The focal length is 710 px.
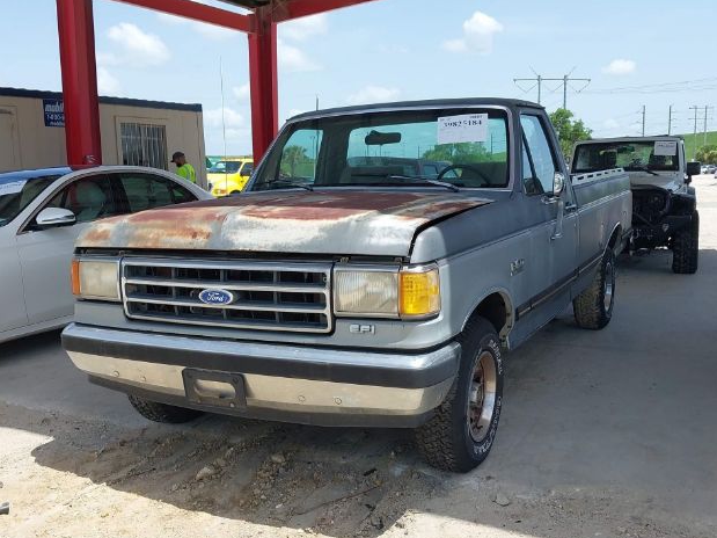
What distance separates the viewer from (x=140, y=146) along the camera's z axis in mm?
14627

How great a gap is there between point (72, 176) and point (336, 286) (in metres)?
4.16

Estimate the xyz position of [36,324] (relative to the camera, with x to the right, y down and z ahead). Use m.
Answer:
(-2.67, 0.46, 5.82)

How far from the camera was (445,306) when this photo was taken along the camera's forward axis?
300cm

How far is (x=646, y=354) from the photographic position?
5.78 m

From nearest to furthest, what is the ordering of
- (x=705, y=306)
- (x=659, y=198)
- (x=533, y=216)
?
(x=533, y=216) → (x=705, y=306) → (x=659, y=198)

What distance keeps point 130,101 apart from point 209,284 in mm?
12191

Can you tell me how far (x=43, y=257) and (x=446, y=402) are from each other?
3979 mm

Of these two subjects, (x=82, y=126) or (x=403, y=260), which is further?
(x=82, y=126)

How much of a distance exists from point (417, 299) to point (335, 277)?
14.1 inches

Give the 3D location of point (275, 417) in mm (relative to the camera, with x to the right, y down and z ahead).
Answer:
(-369, 658, 3113)

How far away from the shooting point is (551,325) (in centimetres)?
685

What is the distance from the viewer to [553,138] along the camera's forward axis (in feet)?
17.2

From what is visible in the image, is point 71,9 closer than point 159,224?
No

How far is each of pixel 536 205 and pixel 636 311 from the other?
366cm

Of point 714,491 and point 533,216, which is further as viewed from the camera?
point 533,216

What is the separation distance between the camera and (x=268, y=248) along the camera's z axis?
3081 millimetres

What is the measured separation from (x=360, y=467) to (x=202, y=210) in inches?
61.5

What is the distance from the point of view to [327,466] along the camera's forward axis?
372cm

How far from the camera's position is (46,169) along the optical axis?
6458 mm

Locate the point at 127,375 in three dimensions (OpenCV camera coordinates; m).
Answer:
(-1.12, 0.51, 3.41)

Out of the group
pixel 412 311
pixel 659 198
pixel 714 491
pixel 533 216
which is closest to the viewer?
pixel 412 311

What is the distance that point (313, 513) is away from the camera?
128 inches
